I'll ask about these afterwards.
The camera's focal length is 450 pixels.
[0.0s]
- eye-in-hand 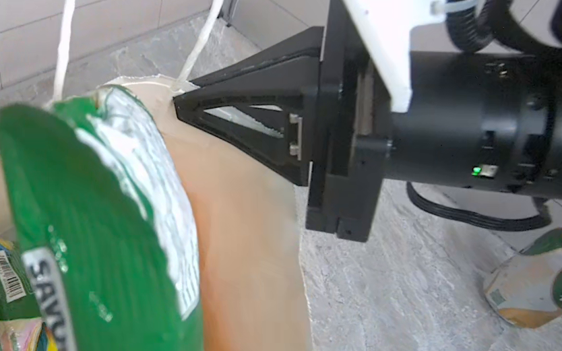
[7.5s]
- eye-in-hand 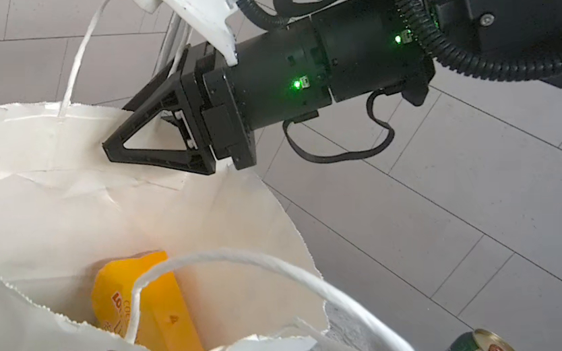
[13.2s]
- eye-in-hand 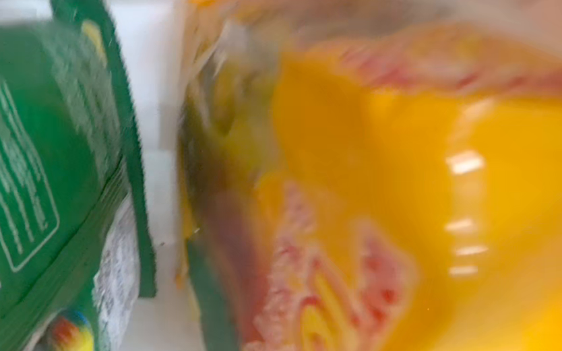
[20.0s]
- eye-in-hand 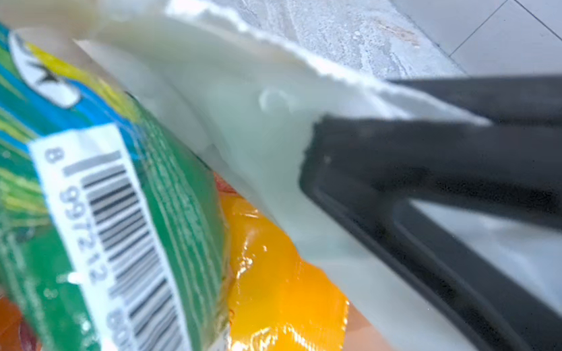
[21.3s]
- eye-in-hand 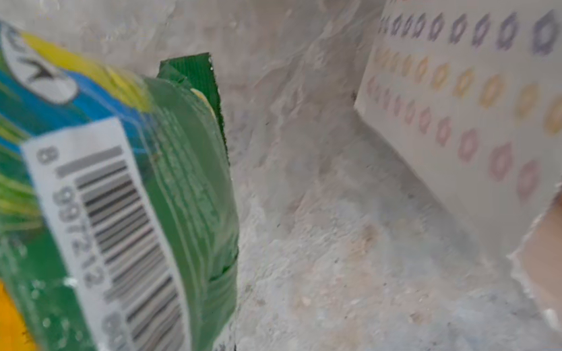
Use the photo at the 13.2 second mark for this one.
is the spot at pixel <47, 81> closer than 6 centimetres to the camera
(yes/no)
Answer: No
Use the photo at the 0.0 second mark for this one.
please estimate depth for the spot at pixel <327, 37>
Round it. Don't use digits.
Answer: Twenty-three centimetres
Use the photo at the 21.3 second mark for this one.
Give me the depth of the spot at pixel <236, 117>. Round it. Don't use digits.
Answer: Forty-two centimetres
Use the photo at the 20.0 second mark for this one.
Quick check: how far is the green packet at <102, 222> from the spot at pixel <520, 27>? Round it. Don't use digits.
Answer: Sixty-one centimetres
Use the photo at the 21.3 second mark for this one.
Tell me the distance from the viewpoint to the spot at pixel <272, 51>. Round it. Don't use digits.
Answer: Forty-four centimetres
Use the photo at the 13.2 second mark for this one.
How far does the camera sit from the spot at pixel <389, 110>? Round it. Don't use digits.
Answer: Eight centimetres
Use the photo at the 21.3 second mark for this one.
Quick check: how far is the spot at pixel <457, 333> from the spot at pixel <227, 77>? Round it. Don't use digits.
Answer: Twenty-six centimetres
